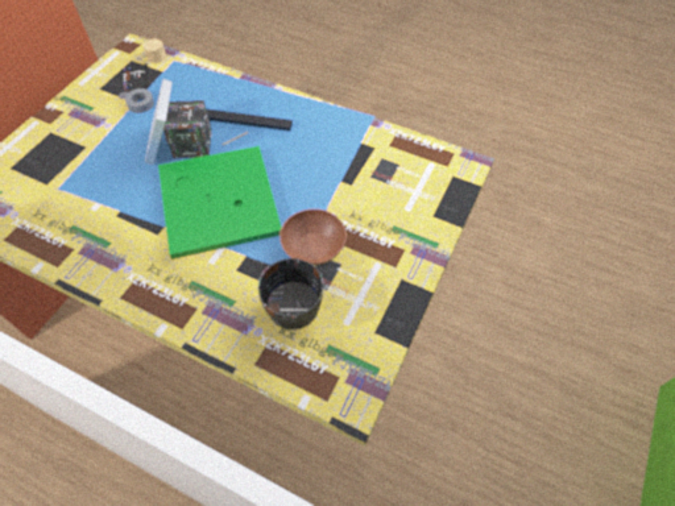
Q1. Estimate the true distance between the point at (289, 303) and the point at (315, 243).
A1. 13cm

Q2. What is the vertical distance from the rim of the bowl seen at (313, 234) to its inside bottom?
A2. 3cm

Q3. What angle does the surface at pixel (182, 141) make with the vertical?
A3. 0°

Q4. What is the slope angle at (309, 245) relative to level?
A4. 0°

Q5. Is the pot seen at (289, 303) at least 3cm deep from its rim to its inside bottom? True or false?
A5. true

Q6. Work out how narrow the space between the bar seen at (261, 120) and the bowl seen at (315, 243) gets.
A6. 24cm

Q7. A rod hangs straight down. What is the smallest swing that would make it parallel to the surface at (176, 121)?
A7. 89°

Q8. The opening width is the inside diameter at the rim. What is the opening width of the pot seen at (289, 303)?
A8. 10cm

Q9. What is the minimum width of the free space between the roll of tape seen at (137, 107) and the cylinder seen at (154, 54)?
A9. 11cm

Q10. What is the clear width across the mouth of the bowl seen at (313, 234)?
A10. 11cm

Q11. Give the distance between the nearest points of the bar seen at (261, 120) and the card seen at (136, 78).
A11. 11cm

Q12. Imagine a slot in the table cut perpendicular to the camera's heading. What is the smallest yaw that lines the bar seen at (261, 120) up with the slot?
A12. 10°

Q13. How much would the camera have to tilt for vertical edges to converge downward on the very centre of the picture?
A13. 33°

